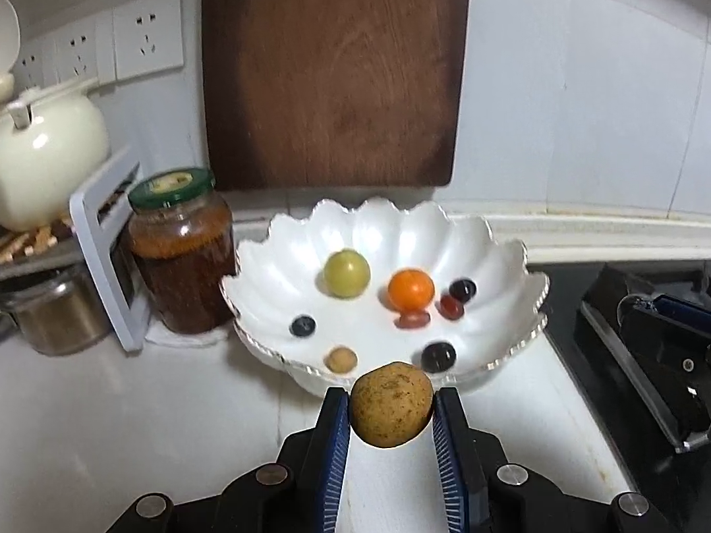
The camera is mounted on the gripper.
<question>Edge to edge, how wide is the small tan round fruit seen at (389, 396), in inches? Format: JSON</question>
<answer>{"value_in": 0.9}</answer>
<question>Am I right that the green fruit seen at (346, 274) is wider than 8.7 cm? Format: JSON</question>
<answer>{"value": false}</answer>
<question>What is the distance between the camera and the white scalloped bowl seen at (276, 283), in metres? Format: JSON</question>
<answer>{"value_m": 0.393}</answer>
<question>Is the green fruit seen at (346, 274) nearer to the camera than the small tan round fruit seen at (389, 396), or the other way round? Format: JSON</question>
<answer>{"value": "small tan round fruit"}</answer>
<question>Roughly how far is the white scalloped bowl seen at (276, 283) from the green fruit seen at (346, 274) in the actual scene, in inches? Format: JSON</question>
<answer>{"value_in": 2.8}</answer>
